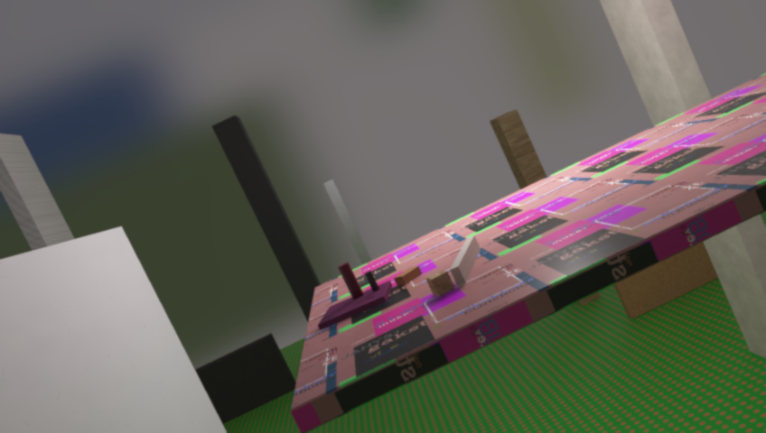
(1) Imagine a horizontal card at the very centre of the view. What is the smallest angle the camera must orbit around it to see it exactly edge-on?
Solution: 5°
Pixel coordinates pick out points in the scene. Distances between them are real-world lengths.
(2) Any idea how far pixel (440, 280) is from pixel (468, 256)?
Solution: 9 cm
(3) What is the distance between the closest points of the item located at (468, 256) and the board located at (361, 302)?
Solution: 13 cm
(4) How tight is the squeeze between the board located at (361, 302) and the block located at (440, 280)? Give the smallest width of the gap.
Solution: 11 cm
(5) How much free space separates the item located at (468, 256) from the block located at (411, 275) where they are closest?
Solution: 9 cm
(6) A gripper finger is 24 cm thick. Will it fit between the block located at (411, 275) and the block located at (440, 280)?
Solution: no
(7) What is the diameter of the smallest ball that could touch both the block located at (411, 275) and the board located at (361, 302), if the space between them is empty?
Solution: 1 cm
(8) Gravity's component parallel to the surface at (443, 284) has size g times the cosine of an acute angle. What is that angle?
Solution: 0°
